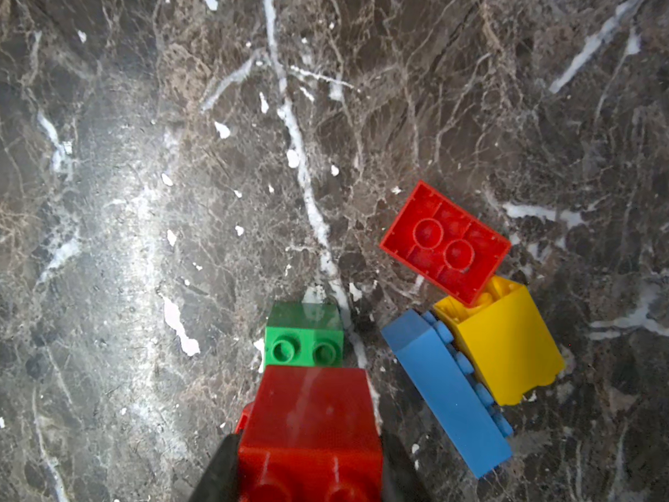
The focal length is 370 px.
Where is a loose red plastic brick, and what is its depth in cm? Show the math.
Location: (442, 241)
Endpoints: (399, 213), (492, 276)
Apparent size = sqrt((492 - 399)^2 + (276 - 213)^2) = 112 px
Physical size: about 4.7 cm
Depth = focal length * physical size / apparent size = 370 * 4.7 / 112 = 15.5 cm
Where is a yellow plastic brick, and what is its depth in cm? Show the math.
Location: (503, 342)
Endpoints: (469, 357), (540, 315)
Apparent size = sqrt((540 - 469)^2 + (357 - 315)^2) = 82 px
Physical size: about 3.3 cm
Depth = focal length * physical size / apparent size = 370 * 3.3 / 82 = 14.9 cm
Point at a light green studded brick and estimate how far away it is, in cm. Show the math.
Location: (303, 338)
Endpoints: (265, 333), (344, 335)
Apparent size = sqrt((344 - 265)^2 + (335 - 333)^2) = 79 px
Physical size: about 3.1 cm
Depth = focal length * physical size / apparent size = 370 * 3.1 / 79 = 14.5 cm
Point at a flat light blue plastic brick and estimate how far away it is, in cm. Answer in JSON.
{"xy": [445, 392], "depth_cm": 15.6}
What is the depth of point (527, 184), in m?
0.179
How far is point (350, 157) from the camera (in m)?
0.178
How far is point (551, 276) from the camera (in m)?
0.183
